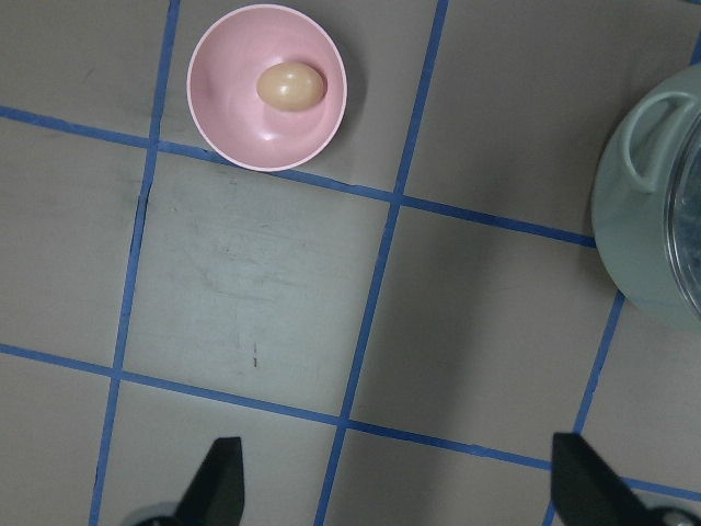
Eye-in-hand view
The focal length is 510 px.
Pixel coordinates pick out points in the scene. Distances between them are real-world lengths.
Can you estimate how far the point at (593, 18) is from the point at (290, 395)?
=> Around 46.9 cm
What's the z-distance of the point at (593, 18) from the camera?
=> Around 46.8 cm
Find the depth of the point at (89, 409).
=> Around 53.4 cm
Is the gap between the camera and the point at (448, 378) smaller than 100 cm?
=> Yes
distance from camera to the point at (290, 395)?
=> Around 52.9 cm
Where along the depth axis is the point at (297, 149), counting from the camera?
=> Around 46.2 cm
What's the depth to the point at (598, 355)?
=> Around 51.8 cm
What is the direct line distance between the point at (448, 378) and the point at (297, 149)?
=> Around 27.5 cm
